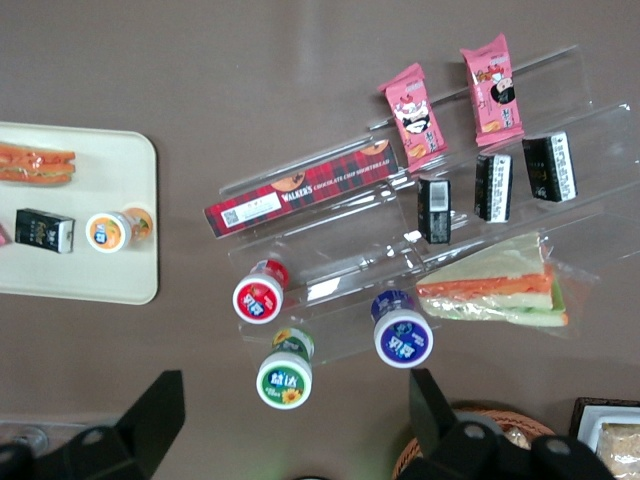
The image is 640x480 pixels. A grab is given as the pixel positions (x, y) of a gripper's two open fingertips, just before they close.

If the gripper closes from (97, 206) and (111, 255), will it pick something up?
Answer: Yes

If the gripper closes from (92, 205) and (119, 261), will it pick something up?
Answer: Yes

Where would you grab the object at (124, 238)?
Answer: [[108, 203], [128, 253]]

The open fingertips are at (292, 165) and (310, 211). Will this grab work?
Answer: Yes

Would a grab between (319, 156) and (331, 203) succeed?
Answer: Yes

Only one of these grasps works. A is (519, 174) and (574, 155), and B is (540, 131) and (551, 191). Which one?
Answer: A

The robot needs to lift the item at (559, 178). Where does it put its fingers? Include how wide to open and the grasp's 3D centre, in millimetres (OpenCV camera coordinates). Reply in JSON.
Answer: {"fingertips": [[547, 127], [553, 204]], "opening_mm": 89, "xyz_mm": [259, -85, 438]}

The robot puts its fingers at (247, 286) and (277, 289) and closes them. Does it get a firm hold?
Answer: No

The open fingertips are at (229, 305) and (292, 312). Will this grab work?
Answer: Yes

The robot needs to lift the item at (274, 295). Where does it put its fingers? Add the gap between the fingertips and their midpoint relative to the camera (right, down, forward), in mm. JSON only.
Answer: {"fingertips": [[234, 275], [290, 307]], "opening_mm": 76, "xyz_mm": [-73, 60, 454]}

